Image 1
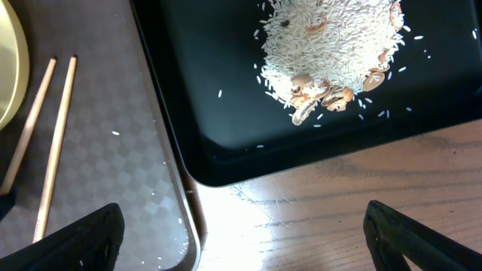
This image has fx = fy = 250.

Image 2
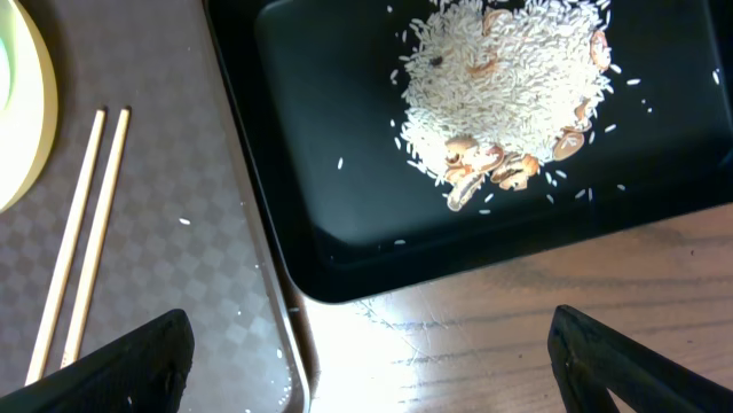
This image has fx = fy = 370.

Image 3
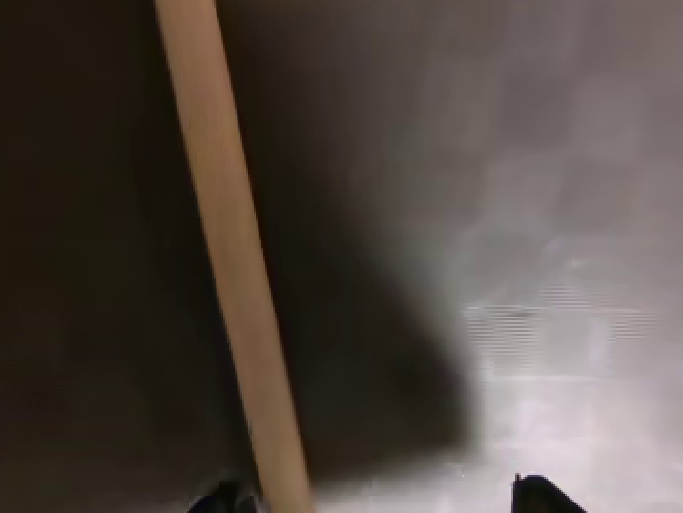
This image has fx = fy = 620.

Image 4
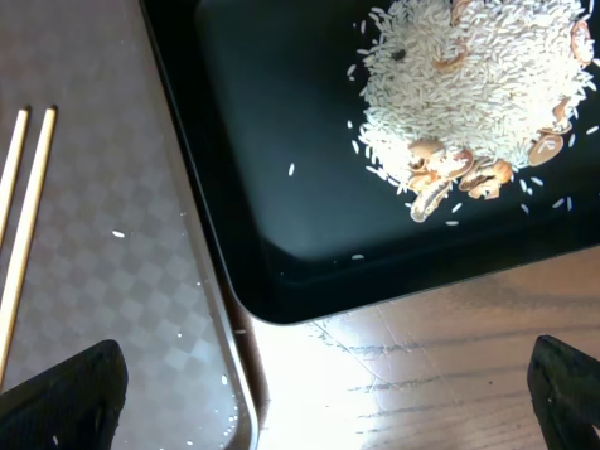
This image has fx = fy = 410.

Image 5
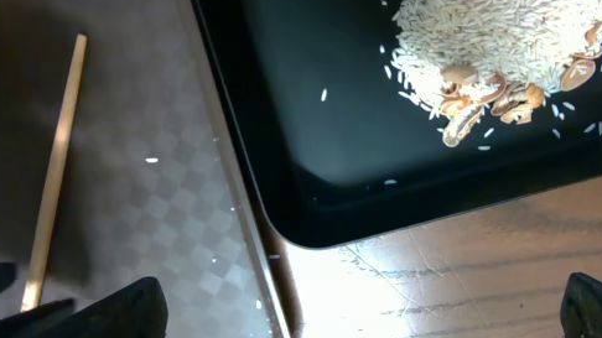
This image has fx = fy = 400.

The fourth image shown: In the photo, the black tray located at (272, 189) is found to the left of the gripper.
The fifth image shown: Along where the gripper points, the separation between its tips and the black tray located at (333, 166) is 5.3 in.
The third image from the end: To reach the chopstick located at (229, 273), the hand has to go left.
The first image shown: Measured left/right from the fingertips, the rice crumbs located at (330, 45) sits 3.1 in right.
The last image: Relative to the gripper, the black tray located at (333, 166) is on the left.
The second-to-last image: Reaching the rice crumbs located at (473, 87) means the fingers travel 3.1 in right, 1.9 in up and 5.9 in forward.
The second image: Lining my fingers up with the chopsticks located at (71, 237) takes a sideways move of 7.7 in left.
